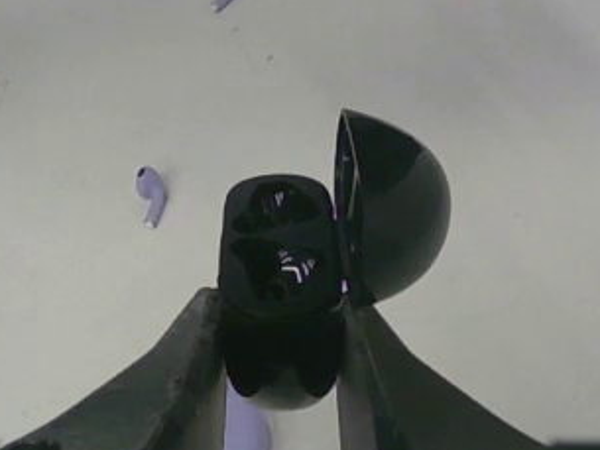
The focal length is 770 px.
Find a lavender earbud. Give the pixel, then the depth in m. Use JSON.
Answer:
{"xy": [154, 193], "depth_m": 0.396}

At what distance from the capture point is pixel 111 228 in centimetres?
39.2

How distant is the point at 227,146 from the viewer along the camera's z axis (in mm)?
415

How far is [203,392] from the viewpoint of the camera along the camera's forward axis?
10.1cm

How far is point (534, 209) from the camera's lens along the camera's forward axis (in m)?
0.370

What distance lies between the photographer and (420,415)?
0.087 m

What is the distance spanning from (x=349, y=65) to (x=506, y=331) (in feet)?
0.600

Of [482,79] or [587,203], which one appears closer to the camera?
[587,203]

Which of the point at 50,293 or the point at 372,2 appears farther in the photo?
the point at 372,2

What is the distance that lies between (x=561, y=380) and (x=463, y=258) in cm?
7.1

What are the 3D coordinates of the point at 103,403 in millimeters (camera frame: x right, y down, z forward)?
(-24, 21, 91)

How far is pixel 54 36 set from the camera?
48.4 centimetres

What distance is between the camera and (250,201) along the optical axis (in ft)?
0.455

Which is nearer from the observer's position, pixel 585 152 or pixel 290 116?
pixel 585 152

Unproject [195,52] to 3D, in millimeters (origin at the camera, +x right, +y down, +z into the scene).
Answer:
(-63, -104, 460)

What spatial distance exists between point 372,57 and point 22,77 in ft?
0.701

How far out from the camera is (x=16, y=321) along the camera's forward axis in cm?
36.8

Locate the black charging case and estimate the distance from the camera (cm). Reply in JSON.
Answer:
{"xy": [286, 256], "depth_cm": 12.9}

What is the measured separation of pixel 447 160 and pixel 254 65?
0.130 meters
